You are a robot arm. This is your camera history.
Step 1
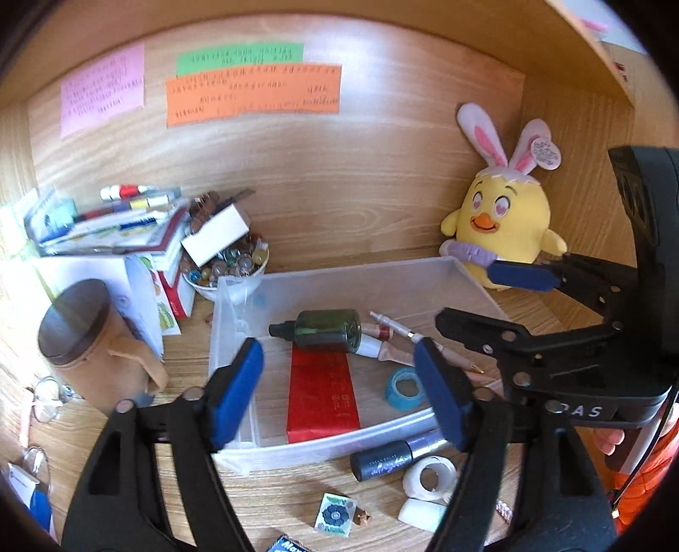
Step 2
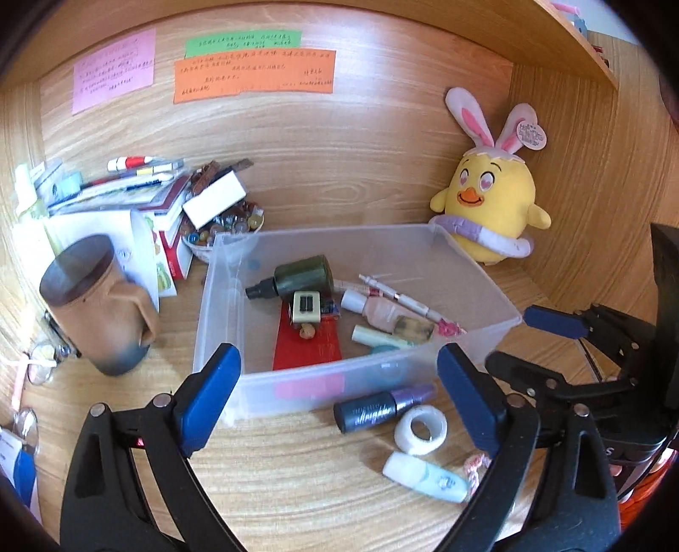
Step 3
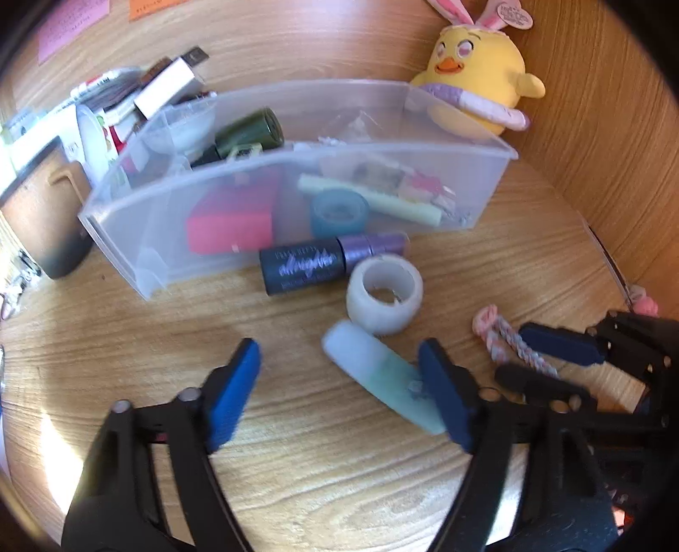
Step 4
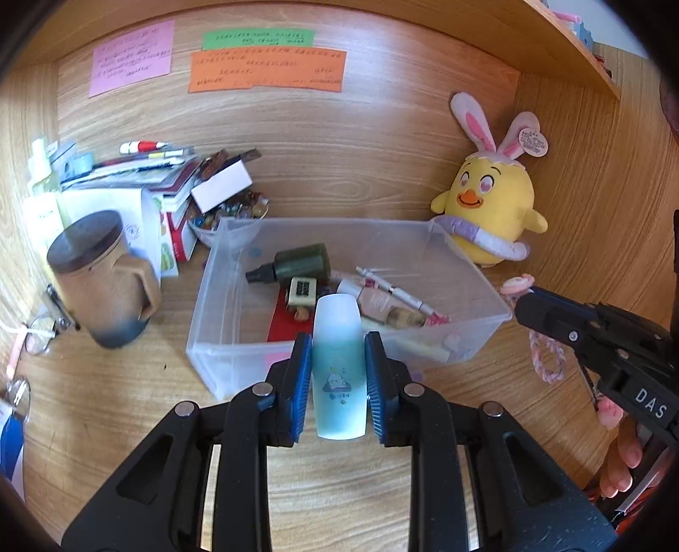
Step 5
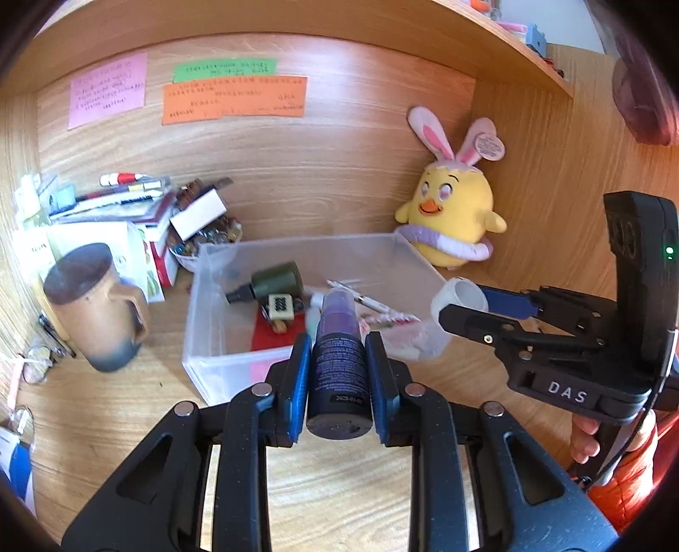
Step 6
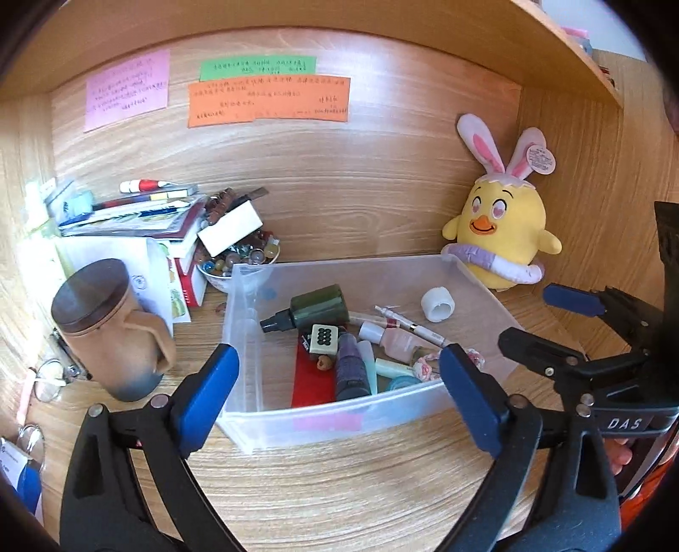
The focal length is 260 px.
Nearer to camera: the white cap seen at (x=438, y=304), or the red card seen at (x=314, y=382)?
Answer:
the red card
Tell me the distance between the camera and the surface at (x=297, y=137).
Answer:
around 0.304 meters
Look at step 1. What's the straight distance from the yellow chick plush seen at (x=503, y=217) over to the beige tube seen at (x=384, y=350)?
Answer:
around 0.230 meters
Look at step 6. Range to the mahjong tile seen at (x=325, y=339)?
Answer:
around 0.234 meters
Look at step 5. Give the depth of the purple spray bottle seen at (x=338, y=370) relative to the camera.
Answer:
around 0.096 meters
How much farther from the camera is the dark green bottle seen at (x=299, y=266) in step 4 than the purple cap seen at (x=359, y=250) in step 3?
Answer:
0.118 meters
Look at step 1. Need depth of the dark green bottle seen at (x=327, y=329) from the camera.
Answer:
around 0.228 meters
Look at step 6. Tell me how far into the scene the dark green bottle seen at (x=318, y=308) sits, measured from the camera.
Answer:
around 0.252 meters
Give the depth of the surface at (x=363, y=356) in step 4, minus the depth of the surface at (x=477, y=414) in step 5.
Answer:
0.048 meters
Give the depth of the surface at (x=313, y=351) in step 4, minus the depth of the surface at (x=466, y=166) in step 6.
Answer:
-0.262 meters
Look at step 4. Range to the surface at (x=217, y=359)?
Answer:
around 0.143 meters
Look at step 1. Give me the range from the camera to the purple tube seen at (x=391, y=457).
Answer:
around 0.158 meters
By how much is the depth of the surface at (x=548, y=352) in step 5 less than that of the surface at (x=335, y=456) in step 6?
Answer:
0.083 meters
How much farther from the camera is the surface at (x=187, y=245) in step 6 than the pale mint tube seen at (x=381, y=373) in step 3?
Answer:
0.141 meters
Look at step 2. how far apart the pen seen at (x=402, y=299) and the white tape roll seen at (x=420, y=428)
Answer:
around 0.144 meters
